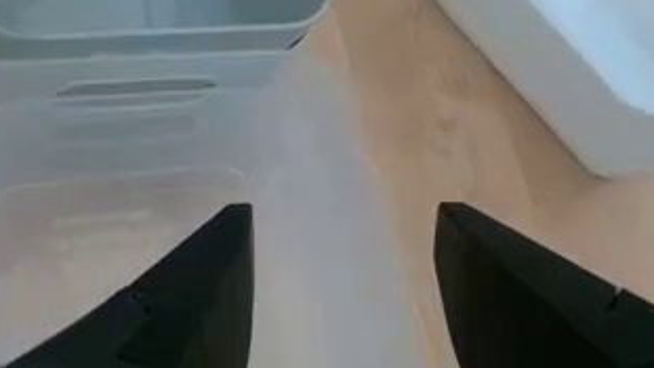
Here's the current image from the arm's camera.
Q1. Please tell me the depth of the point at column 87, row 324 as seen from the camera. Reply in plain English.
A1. From the viewpoint of this photo, the point at column 87, row 324 is 6.6 cm away.

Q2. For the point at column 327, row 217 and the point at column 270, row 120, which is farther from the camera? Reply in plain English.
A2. Of the point at column 327, row 217 and the point at column 270, row 120, the more distant from the viewpoint is the point at column 327, row 217.

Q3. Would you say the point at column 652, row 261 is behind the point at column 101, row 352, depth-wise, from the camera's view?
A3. yep

